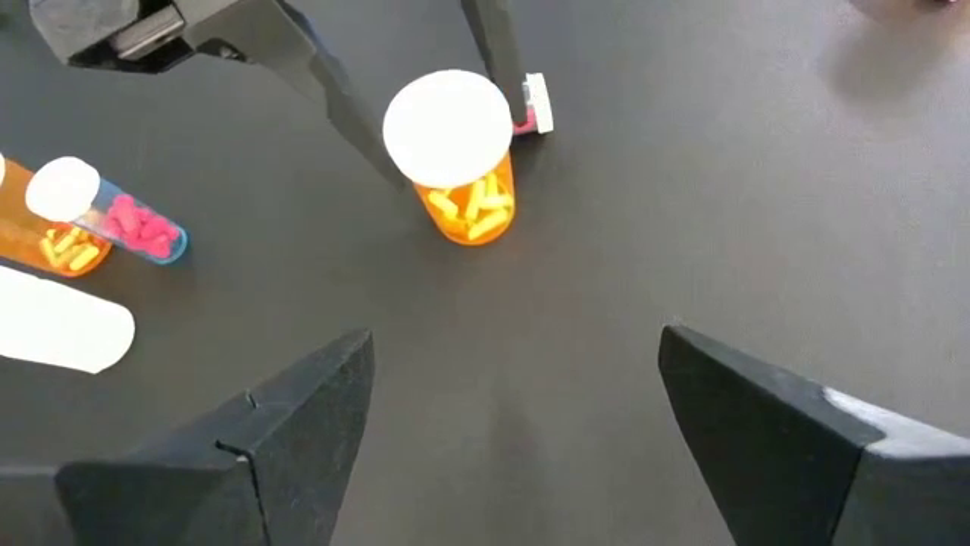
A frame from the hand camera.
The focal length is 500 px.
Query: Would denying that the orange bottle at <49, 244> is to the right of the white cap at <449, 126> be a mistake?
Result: No
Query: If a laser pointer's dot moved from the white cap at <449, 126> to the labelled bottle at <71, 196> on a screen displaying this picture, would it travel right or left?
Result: Left
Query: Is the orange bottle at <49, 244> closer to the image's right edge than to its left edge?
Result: No
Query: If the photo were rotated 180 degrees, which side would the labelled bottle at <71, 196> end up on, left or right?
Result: Right
